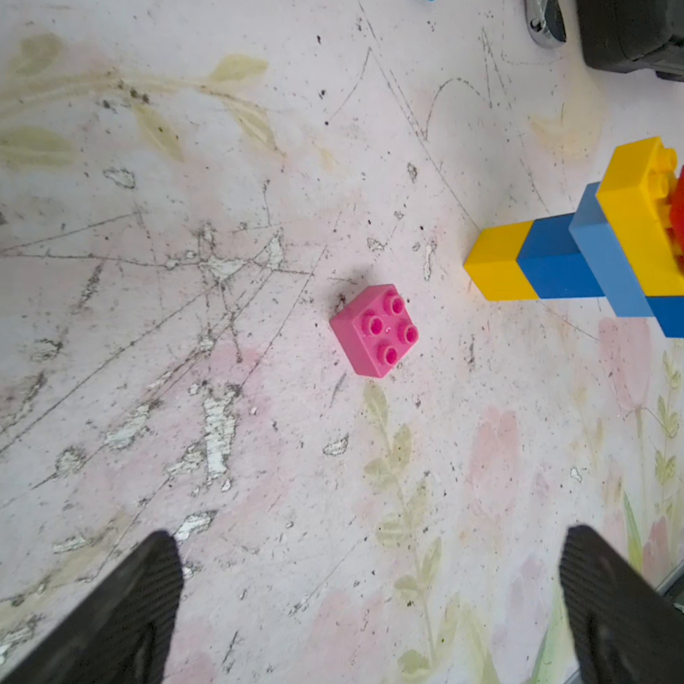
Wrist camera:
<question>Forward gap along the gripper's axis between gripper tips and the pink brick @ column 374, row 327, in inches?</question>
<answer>Roughly 5.1in ahead of the tips.</answer>
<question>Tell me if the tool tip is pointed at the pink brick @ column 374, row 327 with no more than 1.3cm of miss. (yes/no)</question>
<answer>no</answer>
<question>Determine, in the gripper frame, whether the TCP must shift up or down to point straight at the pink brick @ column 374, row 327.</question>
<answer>It's down.</answer>
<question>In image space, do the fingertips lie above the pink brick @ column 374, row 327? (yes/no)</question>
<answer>No.</answer>
